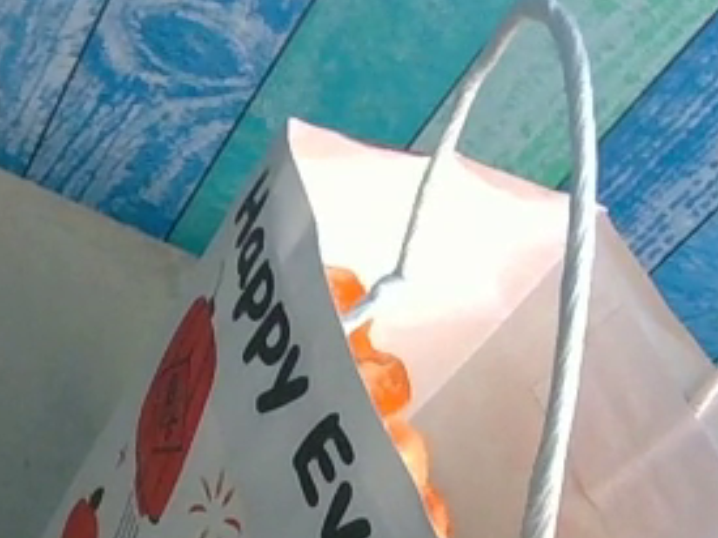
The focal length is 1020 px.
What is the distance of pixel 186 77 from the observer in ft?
1.918

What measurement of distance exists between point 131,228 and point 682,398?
42.8 cm

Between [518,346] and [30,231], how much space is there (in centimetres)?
33.2

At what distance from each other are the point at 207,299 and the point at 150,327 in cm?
31.8

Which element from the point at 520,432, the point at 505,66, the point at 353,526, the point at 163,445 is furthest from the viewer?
the point at 505,66

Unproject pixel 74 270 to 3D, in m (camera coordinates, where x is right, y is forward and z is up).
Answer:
(-0.159, 0.563, -0.001)

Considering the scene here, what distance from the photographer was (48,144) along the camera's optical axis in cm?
60.2

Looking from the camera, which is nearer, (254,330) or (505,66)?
(254,330)

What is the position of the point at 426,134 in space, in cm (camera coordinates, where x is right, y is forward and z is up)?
(3.8, 61.9, 7.6)

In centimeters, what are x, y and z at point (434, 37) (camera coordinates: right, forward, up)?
(3.9, 58.4, 12.3)

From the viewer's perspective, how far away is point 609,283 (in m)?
0.308

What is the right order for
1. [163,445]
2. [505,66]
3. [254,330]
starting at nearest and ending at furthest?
1. [254,330]
2. [163,445]
3. [505,66]

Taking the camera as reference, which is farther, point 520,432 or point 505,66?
point 505,66

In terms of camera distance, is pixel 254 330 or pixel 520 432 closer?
pixel 254 330

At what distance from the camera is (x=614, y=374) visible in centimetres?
30.2

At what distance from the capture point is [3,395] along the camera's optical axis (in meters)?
0.473

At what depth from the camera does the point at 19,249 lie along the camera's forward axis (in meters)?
0.549

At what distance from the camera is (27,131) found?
595 mm

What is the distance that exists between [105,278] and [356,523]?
15.98 inches

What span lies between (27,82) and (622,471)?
41.9cm

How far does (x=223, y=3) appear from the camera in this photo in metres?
0.562

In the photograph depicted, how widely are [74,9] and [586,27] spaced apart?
27.5 centimetres

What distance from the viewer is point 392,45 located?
585mm
